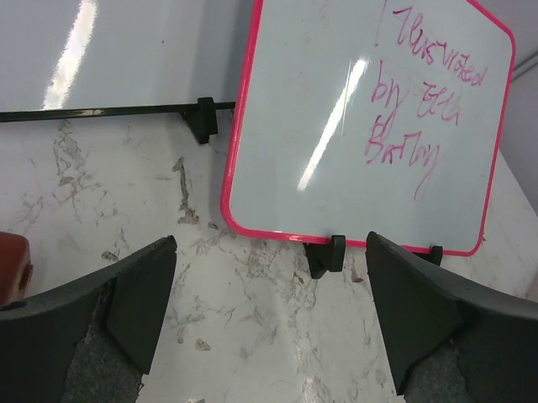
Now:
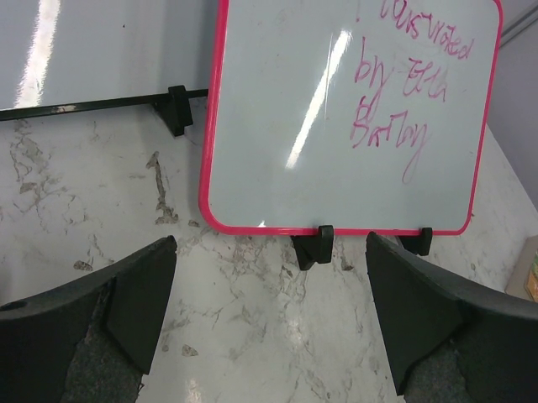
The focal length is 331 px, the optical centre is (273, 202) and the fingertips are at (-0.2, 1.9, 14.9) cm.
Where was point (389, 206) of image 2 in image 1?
[401, 222]
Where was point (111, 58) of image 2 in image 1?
[148, 69]
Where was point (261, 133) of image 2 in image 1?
[282, 144]
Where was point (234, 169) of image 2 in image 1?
[255, 175]
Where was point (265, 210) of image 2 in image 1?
[282, 216]
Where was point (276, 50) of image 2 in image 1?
[300, 69]
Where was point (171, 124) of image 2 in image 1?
[197, 133]
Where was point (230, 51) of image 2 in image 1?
[258, 66]
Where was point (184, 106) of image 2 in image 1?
[211, 116]
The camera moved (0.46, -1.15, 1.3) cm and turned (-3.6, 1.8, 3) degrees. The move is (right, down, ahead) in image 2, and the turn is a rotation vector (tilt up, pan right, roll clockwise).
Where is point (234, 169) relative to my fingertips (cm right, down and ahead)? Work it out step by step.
Match in image 1: (255, 175)
Lens distortion: small
Corrected for the turn = (255, 175) rotated by (3.6, -1.8, -3) degrees = (242, 155)
Parallax in y = 155 − 169 = -14 px
Pixels from centre = 155 − 202 = -47 px
Depth = (focal length × move down − pixels from centre × move ahead) ÷ parallax = (331 × (-1.15) − (-47) × 1.3) ÷ (-14) = (-380.65 − (-61.1)) ÷ (-14) = -319.55 ÷ (-14) = 22.8 cm
Right of the camera = (x − centre x) × depth ÷ focal length = (234 − 273) × 22.8 ÷ 331 = -2.7 cm
Down from the camera = (y − centre y) × depth ÷ focal length = (169 − 202) × 22.8 ÷ 331 = -2.3 cm
Offset = (right, down, depth) − fingertips = (-2.7, -2.3, 22.8) − (-0.2, 1.9, 14.9) = (-2.5, -4.2, 7.9) cm
Between the fingers? no
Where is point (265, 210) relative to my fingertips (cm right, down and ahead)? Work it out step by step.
Match in image 1: (282, 216)
Lens distortion: small
Corrected for the turn = (282, 216) rotated by (3.6, -1.8, -3) degrees = (272, 195)
Parallax in y = 195 − 210 = -15 px
Pixels from centre = 195 − 202 = -7 px
Depth = (focal length × move down − pixels from centre × move ahead) ÷ parallax = (331 × (-1.15) − (-7) × 1.3) ÷ (-15) = (-380.65 − (-9.1)) ÷ (-15) = -371.55 ÷ (-15) = 24.8 cm
Right of the camera = (x − centre x) × depth ÷ focal length = (265 − 273) × 24.8 ÷ 331 = -0.6 cm
Down from the camera = (y − centre y) × depth ÷ focal length = (210 − 202) × 24.8 ÷ 331 = 0.6 cm
Offset = (right, down, depth) − fingertips = (-0.6, 0.6, 24.8) − (-0.2, 1.9, 14.9) = (-0.4, -1.3, 9.9) cm
Between the fingers? no
